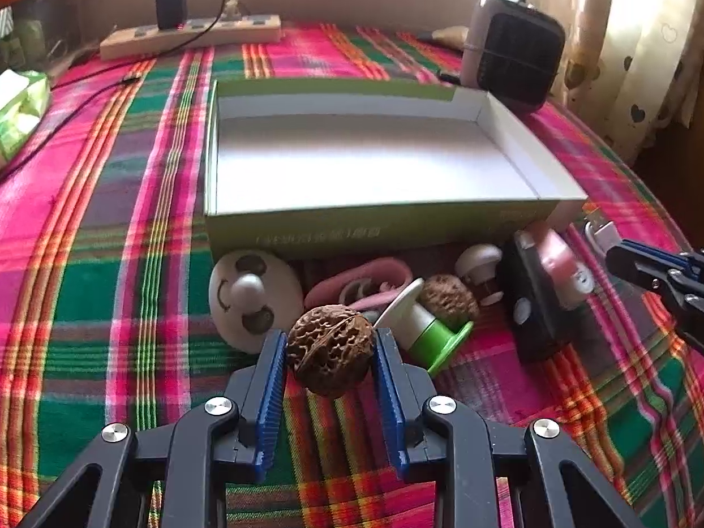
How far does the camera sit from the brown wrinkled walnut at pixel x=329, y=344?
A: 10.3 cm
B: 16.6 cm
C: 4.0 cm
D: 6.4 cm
A
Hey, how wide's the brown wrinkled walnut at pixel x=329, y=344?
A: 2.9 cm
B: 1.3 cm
A
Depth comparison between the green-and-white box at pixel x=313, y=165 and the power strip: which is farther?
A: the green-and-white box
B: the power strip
B
